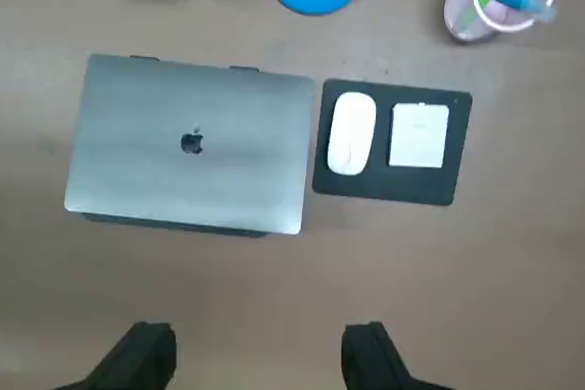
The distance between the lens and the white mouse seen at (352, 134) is 539 millimeters.
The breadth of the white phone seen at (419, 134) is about 77 millimeters.
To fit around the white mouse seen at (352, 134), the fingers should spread 60 millimeters.
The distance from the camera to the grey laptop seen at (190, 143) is 514 millimeters.
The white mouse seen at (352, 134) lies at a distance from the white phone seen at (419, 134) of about 98 millimeters.
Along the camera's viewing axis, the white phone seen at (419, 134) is 554 millimeters out.
